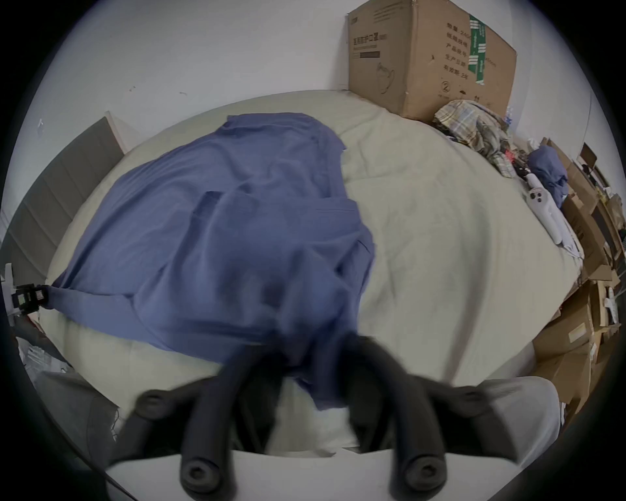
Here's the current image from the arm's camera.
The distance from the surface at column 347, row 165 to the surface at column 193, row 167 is 34.0 centimeters.
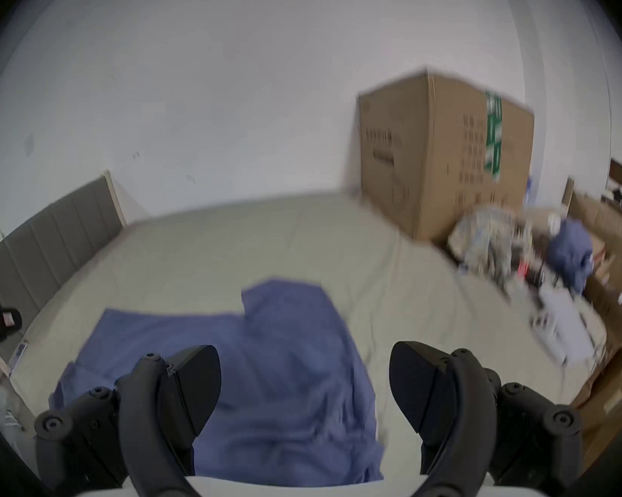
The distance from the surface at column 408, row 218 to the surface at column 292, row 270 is 41.4 centimeters.
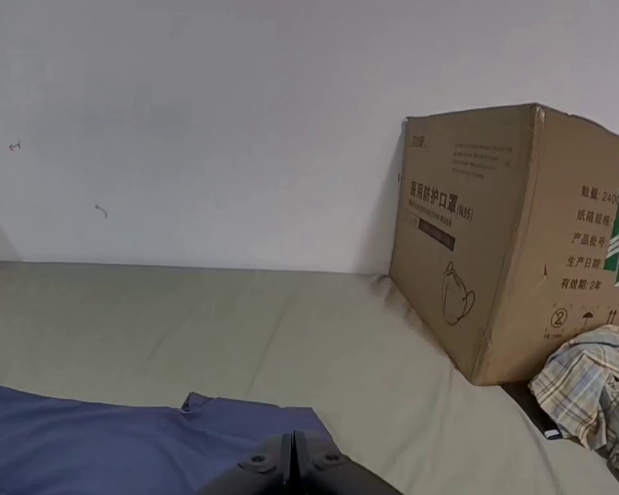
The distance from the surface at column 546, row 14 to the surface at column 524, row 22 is 11.5 centimeters.
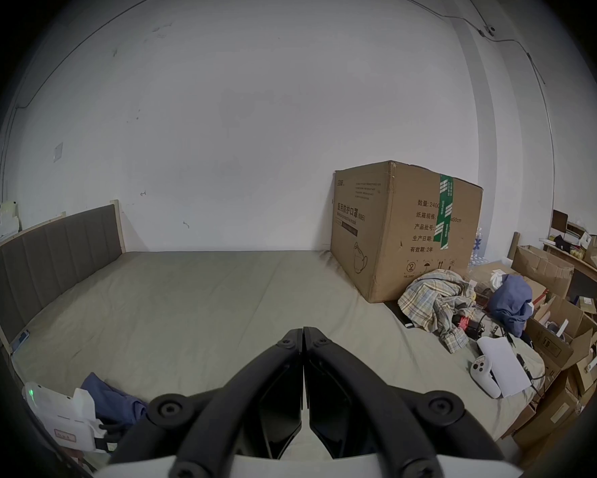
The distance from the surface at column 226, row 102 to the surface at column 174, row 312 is 113.5 centimeters.
